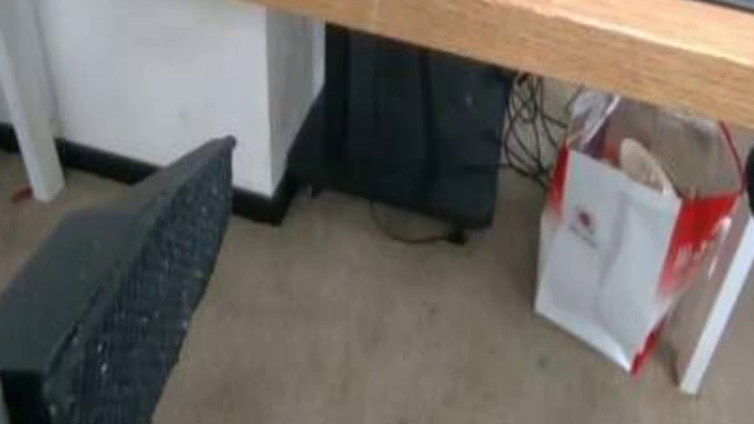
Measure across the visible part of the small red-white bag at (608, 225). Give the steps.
Physical span ≈ 30.0 cm
Edges: (545, 204), (711, 259)
Span in pixels = √((711 - 545)² + (259 - 204)²) = 175 px
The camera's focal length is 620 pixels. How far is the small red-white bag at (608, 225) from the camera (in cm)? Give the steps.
Distance = focal length × physical span / span in pixels = 620 × 30.0 / 175 = 106.3 cm
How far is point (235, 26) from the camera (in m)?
1.128
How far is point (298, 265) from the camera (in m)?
1.254
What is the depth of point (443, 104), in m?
1.451
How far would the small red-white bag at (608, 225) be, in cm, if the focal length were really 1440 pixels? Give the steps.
Distance = focal length × physical span / span in pixels = 1440 × 30.0 / 175 = 246.9 cm
